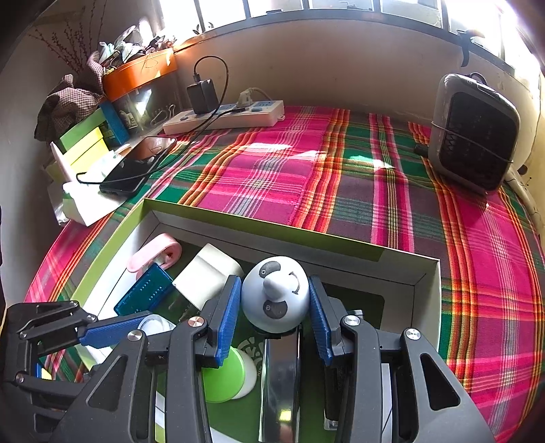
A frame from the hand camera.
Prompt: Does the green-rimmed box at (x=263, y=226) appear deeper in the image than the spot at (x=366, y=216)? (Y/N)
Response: N.

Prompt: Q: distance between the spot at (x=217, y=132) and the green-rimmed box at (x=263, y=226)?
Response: 276 mm.

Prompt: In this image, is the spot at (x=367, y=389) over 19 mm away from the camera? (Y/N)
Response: Y.

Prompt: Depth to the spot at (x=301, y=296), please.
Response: 106 mm.

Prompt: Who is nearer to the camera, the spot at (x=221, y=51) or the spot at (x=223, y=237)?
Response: The spot at (x=223, y=237).

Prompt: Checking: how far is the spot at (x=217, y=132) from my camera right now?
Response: 334 mm.

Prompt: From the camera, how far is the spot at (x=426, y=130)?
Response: 272 mm.

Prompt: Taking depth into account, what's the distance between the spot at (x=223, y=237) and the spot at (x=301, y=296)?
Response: 82 mm.

